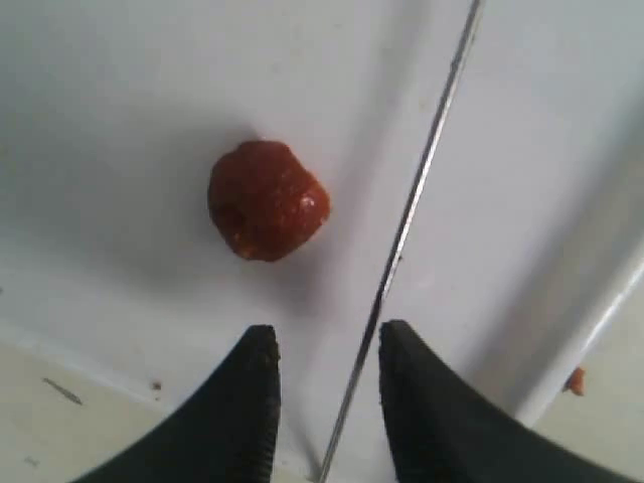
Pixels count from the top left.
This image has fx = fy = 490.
(1) Suppose a half-photo thumbnail must exclude the part of the white tray @ (126, 95). Which half, left or right, should it show?
Solution: right
(2) From the camera's own point of view, is the thin metal skewer @ (468, 32) toward its left or right?
Solution: right
